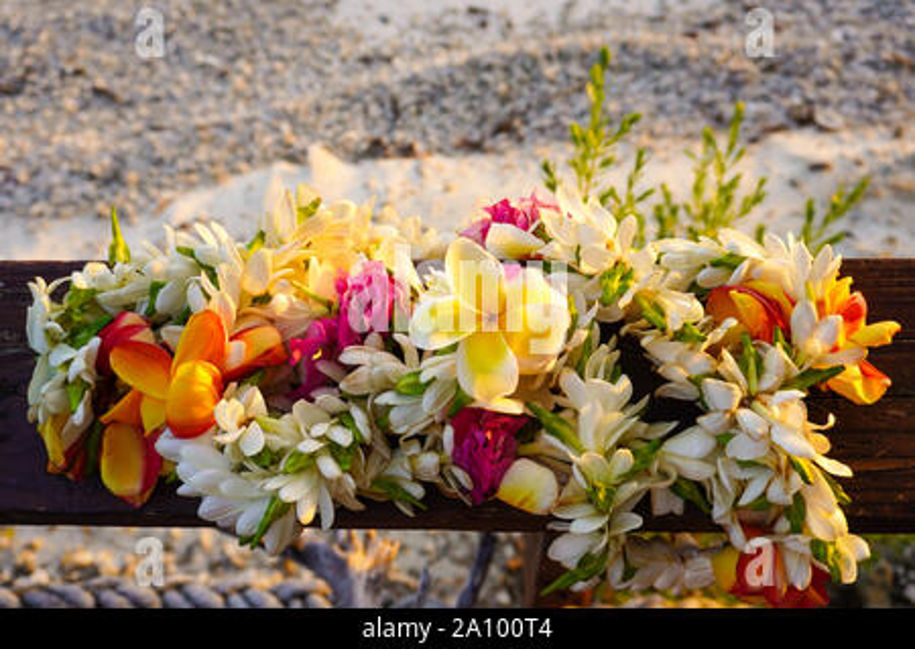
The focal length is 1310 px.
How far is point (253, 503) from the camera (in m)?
0.563
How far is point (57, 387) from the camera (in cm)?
58.5
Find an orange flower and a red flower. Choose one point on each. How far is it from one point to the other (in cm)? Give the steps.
Orange flower: at (171, 393), depth ≈ 56.4 cm
Red flower: at (484, 448), depth ≈ 56.1 cm
Difference across the image ≈ 13.7 cm
Depth difference = 56.4 − 56.1 = 0.3 cm
Total distance = √(difference across the image² + depth difference²) = √(13.7² + 0.3²) = 13.7 cm
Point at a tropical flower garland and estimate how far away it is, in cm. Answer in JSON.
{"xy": [472, 379], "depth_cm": 53.3}
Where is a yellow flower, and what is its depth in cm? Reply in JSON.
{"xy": [493, 322], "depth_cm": 53.7}
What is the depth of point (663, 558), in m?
0.610
